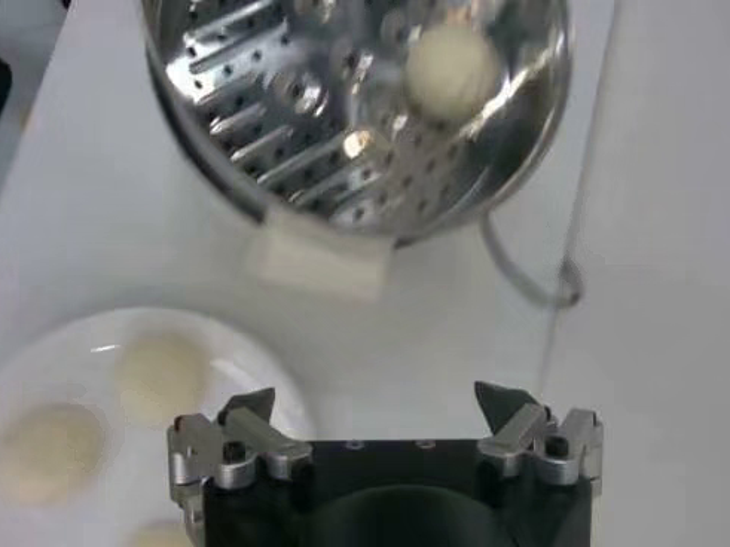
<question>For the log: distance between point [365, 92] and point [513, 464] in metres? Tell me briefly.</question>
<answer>They're about 0.307m apart.</answer>
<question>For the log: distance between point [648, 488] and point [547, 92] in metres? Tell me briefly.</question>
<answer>They're about 0.520m apart.</answer>
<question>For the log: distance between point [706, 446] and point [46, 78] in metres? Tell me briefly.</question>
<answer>They're about 0.867m apart.</answer>
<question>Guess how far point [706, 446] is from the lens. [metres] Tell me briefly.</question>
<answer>The depth is 0.638m.</answer>
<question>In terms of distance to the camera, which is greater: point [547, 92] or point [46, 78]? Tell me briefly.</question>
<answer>Probably point [46, 78].</answer>
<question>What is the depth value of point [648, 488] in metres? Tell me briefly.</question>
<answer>The depth is 0.606m.</answer>
